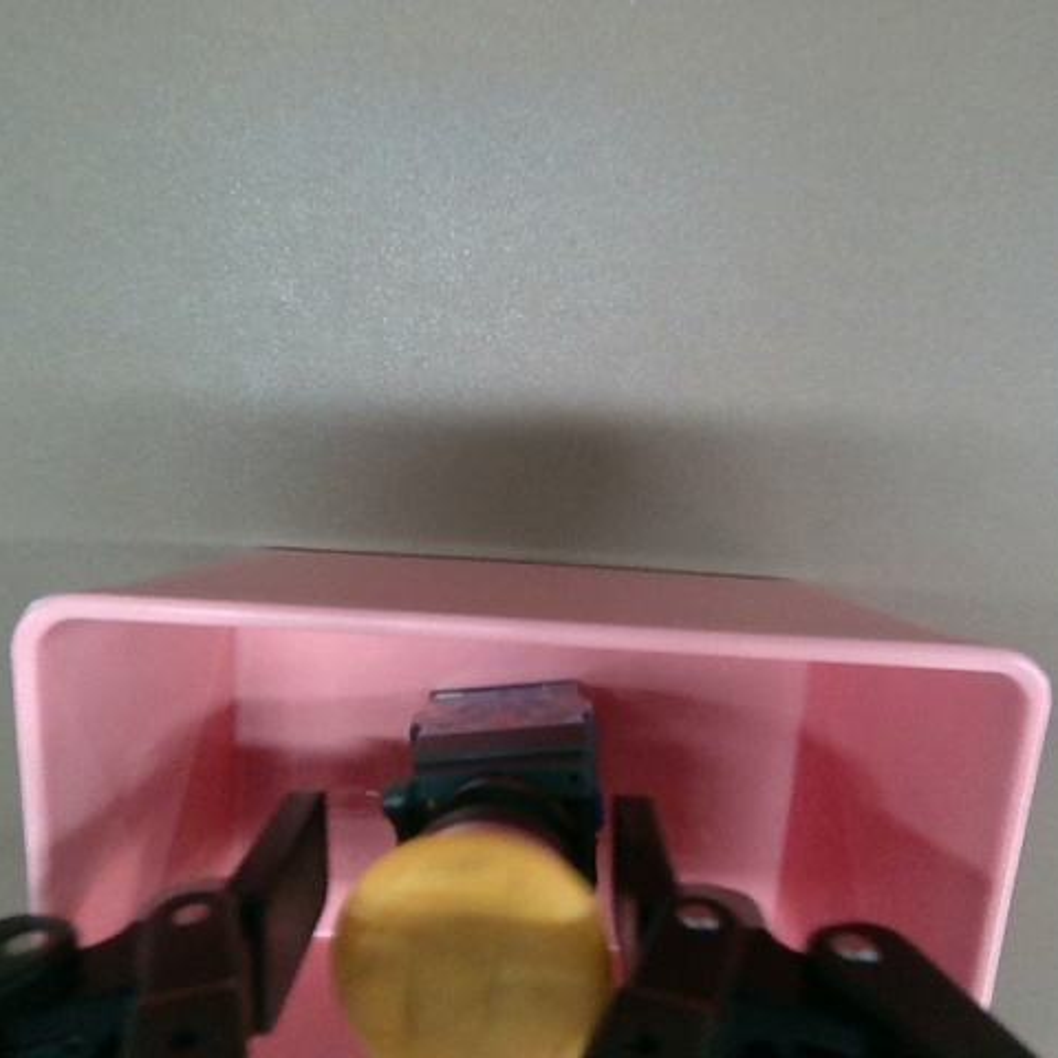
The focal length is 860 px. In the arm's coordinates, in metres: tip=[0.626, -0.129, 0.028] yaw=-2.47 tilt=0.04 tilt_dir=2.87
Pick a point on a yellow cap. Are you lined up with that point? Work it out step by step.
Yellow cap: at (472, 942)
Spot straight below the gripper: (474, 842)
Error right in the image ≈ 0.002 m
Error up in the image ≈ 0.014 m, ignoring height (the point only appears below the landing spot because of the viewpoint)
Image right, in the arm's axes = (cos(yaw), sin(yaw)) = (cos(-2.47), sin(-2.47)) = (-0.783, -0.622)
Image up, in the arm's axes = (-sin(yaw), cos(yaw)) = (0.622, -0.783)
Move = error right × image right + error up × image up = 0.002 × (-0.783, -0.622) + 0.014 × (0.622, -0.783) = (0.007, -0.012) m
Target = tip + move = (0.626, -0.129) + (0.007, -0.012) = (0.633, -0.141) m
Distance to move = √(0.007² + (-0.012)²) = 0.014 m
Lined up (within 0.02 m)? 0.014 < 0.02, so yes
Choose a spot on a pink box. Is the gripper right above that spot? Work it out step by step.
Pink box: at (836, 759)
Spot straight below the gripper: (474, 842)
Error right in the image ≈ 0.076 m
Error up in the image ≈ 0.009 m
Image right, in the arm's axes = (cos(yaw), sin(yaw)) = (cos(-2.47), sin(-2.47)) = (-0.783, -0.622)
Image up, in the arm's axes = (-sin(yaw), cos(yaw)) = (0.622, -0.783)
Move = error right × image right + error up × image up = 0.076 × (-0.783, -0.622) + 0.009 × (0.622, -0.783) = (-0.054, -0.054) m
Target = tip + move = (0.626, -0.129) + (-0.054, -0.054) = (0.572, -0.183) m
Distance to move = √((-0.054)² + (-0.054)²) = 0.076 m
Lined up (within 0.02 m)? 0.076 ≥ 0.02, so no
